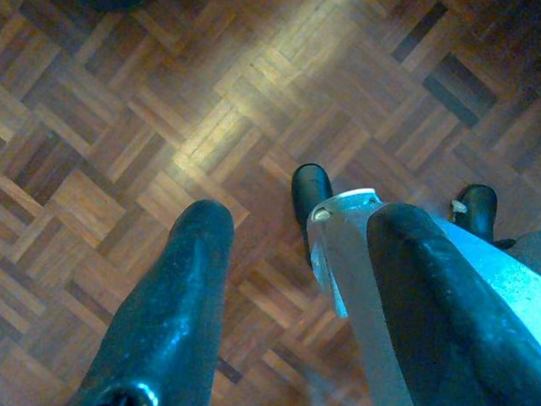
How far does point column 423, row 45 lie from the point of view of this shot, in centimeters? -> 61.4 cm.
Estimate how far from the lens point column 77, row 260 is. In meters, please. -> 0.665 m.
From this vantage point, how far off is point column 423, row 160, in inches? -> 24.9 in.
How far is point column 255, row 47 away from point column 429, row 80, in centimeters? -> 31.8 cm.
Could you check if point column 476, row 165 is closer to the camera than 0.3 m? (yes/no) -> No.
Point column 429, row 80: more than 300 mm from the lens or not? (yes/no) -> Yes.
